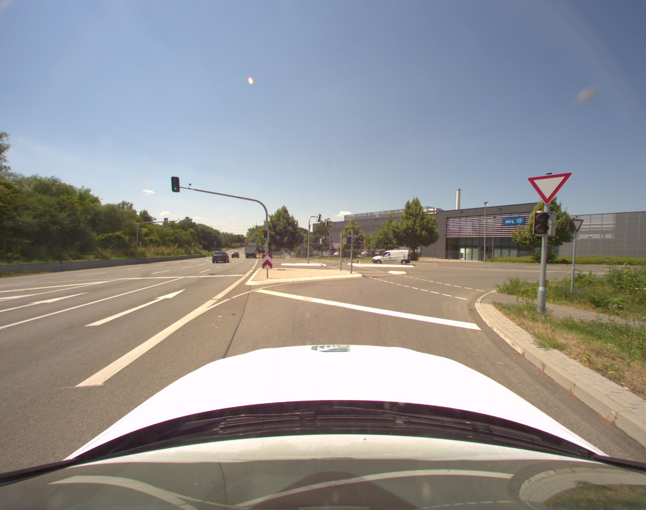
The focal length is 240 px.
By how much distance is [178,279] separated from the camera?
45.6 feet

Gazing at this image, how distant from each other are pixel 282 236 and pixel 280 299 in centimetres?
4378

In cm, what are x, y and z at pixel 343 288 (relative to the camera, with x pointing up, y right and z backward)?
(-154, 71, -1068)

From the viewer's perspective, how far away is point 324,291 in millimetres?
9743

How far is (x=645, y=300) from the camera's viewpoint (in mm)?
7756

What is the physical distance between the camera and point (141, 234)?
42.5 metres

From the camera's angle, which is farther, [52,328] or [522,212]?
[522,212]

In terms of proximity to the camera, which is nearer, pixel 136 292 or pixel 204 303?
pixel 204 303

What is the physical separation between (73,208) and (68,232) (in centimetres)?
459

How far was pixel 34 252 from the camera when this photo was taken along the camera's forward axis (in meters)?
20.9

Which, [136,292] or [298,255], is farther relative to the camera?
[298,255]

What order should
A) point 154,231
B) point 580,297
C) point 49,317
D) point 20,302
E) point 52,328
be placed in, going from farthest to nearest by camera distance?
point 154,231, point 580,297, point 20,302, point 49,317, point 52,328

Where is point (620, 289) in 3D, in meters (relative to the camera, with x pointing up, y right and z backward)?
(-1.29, 10.70, -8.82)

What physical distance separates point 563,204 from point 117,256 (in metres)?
55.7

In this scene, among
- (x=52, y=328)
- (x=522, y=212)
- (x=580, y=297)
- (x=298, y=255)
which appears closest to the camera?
(x=52, y=328)

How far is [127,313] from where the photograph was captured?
6087 mm

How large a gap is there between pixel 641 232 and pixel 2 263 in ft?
243

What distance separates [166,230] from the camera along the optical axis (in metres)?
52.0

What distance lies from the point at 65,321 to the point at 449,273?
22517 millimetres

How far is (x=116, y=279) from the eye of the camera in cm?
1416

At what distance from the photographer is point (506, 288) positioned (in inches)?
439

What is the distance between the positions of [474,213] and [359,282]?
5189 centimetres

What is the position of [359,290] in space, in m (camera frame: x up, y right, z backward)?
(-1.53, 1.32, -10.14)
